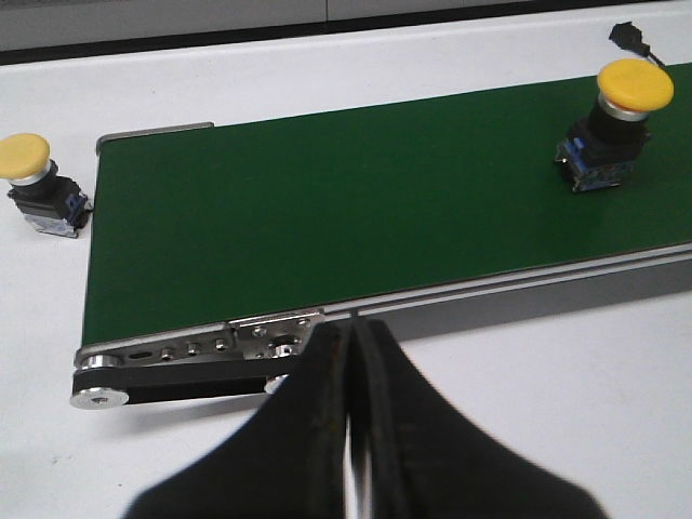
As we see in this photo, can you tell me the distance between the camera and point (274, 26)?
0.538 metres

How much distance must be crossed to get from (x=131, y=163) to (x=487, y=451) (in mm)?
338

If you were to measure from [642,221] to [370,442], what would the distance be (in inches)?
12.00

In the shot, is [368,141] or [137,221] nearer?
[137,221]

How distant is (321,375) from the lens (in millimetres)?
83

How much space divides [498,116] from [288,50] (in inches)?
9.61

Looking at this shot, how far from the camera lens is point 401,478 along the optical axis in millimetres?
60

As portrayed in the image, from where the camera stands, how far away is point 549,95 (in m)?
0.388

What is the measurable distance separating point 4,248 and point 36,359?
0.331 ft

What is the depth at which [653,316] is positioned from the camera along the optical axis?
365 mm

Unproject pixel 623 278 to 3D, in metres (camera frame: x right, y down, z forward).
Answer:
(0.198, 0.031, 0.382)

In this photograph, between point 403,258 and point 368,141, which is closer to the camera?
point 403,258

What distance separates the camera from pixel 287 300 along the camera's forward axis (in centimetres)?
29.4

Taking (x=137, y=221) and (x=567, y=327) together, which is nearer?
(x=137, y=221)

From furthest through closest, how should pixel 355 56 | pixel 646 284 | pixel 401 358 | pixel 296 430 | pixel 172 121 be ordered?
pixel 355 56, pixel 172 121, pixel 646 284, pixel 401 358, pixel 296 430

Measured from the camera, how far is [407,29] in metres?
0.544

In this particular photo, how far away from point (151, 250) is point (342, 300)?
0.384 ft

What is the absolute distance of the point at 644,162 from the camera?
0.351 m

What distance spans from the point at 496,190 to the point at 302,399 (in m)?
0.287

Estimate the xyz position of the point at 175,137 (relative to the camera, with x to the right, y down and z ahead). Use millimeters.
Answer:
(-117, -67, 364)

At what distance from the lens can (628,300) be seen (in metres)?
0.373

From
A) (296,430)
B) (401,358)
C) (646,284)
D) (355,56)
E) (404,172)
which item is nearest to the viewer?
(296,430)

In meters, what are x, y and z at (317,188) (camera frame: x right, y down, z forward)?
(-0.019, -0.030, 0.340)
